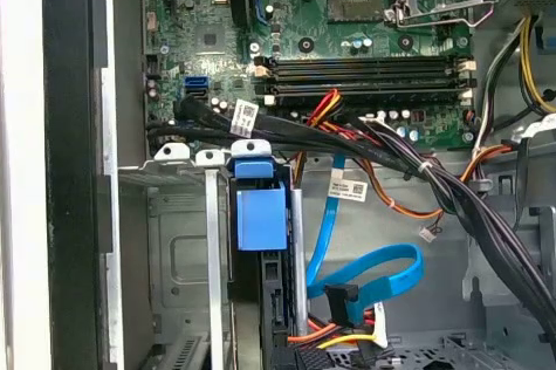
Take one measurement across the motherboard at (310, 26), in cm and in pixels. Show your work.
Actual size ≈ 24.2 cm
Endpoints: (144, 26), (468, 26)
Size in pixels = 468 - 144 = 324 px
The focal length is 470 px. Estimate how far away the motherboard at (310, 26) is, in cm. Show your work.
Distance = focal length × actual size / size in pixels = 470 × 24.2 / 324 = 35.1 cm
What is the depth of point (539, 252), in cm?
34.9
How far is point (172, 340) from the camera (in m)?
0.352
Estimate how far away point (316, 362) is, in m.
0.159
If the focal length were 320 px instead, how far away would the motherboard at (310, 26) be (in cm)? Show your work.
Distance = focal length × actual size / size in pixels = 320 × 24.2 / 324 = 23.9 cm
